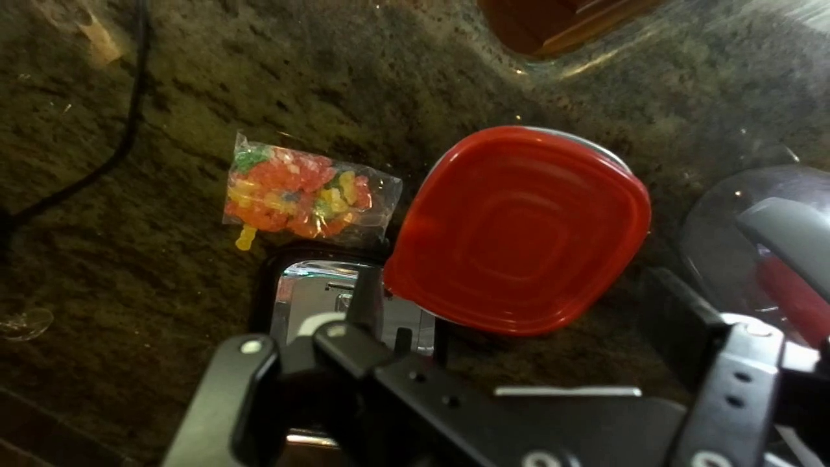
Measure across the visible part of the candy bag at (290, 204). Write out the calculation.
Actual size ~ 13.3 cm
Endpoints: (226, 187), (385, 229)
Size in pixels = sqrt((385 - 226)**2 + (229 - 187)**2) = 164 px
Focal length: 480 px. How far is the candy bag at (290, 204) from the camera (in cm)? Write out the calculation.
Depth = focal length * actual size / size in pixels = 480 * 13.3 / 164 = 38.9 cm
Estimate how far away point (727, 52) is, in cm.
34.4
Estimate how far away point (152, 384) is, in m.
0.55
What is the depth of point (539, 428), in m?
0.08
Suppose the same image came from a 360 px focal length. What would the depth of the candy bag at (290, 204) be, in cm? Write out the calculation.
Depth = focal length * actual size / size in pixels = 360 * 13.3 / 164 = 29.2 cm
